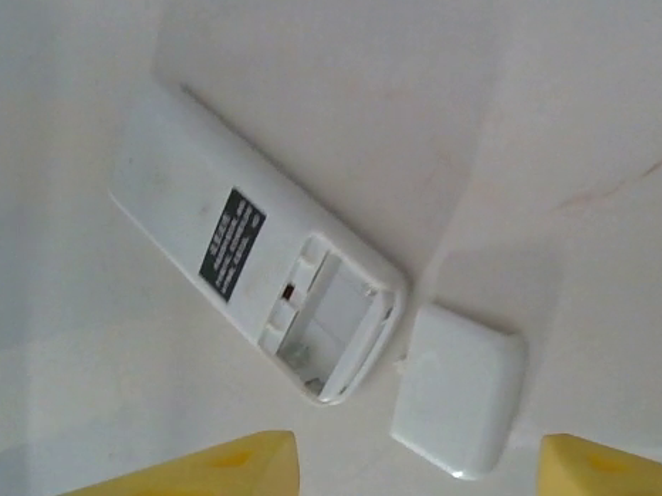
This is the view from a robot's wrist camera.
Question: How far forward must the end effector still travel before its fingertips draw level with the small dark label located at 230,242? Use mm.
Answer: Approximately 100 millimeters.

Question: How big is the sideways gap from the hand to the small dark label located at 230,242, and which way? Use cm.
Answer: Left by 6.2 centimeters.

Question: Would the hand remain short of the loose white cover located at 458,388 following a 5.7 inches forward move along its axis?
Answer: No.

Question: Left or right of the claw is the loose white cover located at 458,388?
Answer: Right.

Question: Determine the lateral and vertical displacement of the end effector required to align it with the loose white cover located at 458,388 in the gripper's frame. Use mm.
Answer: Right by 12 millimeters / down by 36 millimeters.

